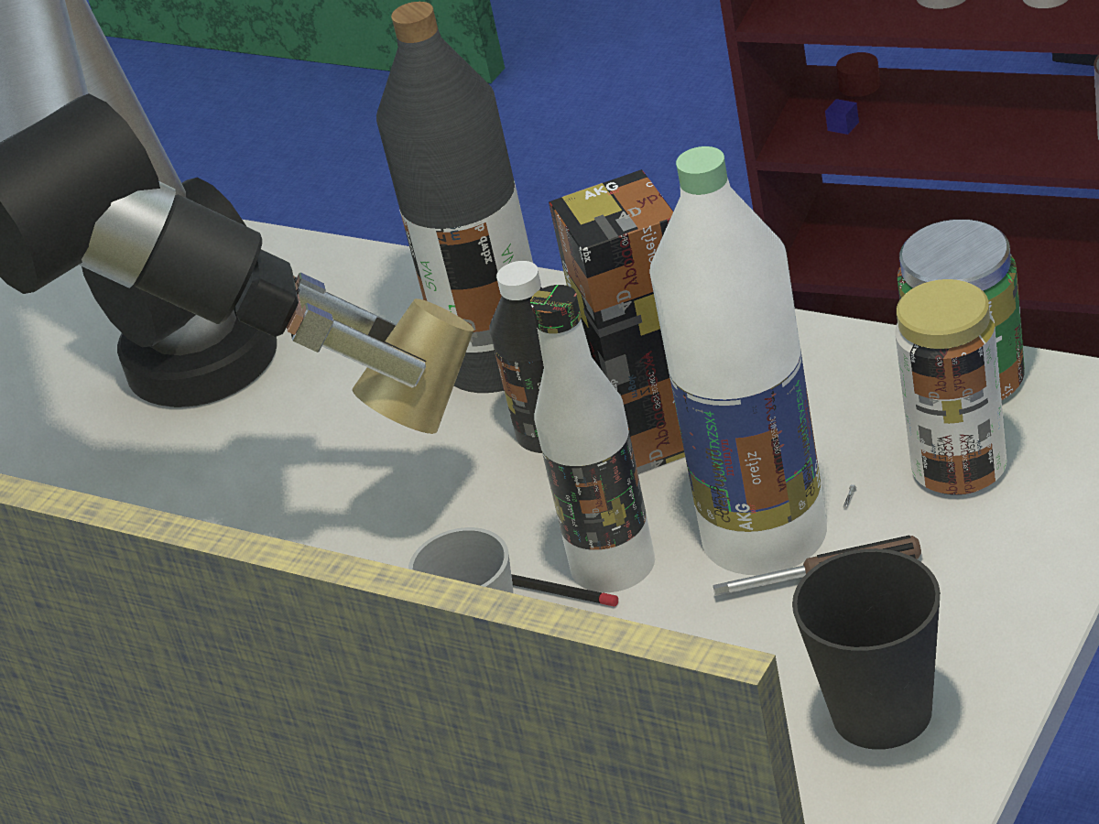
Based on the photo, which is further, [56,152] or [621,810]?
[56,152]

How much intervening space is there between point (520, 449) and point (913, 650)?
1.468 feet

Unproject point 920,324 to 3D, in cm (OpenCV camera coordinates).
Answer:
(24.6, -5.8, 165.5)

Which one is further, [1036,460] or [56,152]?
[1036,460]

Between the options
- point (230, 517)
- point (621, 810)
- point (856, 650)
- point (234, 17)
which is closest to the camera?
point (621, 810)

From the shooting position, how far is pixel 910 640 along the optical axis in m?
1.50

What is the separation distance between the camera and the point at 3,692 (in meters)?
1.44

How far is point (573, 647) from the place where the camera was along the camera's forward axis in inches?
45.47

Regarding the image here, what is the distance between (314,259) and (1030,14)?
102.2cm

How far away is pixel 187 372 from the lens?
1.96 metres

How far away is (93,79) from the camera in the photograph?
1883 mm

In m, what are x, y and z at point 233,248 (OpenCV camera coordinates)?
(-0.211, -0.109, 1.666)

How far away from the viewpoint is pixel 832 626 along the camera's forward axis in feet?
5.18

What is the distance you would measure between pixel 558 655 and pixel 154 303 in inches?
32.67

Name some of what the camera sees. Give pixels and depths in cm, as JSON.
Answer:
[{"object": "box", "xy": [623, 302], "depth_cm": 172.5}, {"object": "jar", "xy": [951, 386], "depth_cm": 166.8}]

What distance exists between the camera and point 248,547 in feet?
4.09

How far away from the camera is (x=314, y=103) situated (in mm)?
3981

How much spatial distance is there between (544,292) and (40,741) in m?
0.43
